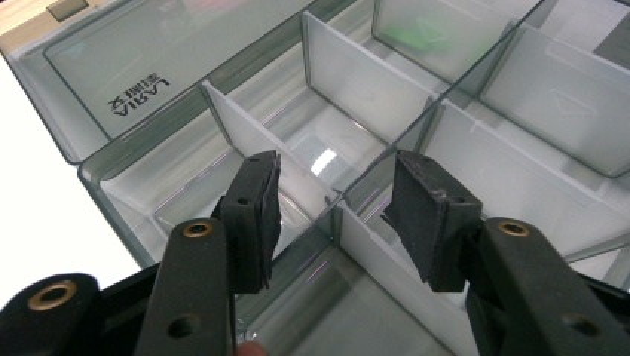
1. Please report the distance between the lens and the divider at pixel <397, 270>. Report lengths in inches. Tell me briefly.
The depth of the divider at pixel <397, 270> is 3.4 inches.
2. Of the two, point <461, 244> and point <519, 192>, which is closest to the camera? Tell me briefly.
Of point <461, 244> and point <519, 192>, the shallower in depth is point <461, 244>.
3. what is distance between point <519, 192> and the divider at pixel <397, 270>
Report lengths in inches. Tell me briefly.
The Euclidean distance from point <519, 192> to the divider at pixel <397, 270> measures 2.1 inches.
